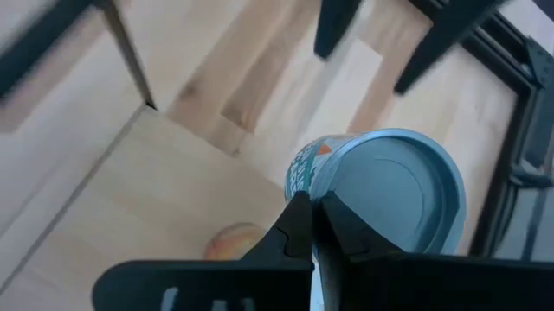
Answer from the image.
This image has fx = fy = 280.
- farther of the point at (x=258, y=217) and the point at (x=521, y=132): The point at (x=521, y=132)
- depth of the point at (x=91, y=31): 10.2 inches
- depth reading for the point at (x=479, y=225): 14.7 inches
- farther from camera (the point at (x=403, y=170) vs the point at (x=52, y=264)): The point at (x=52, y=264)
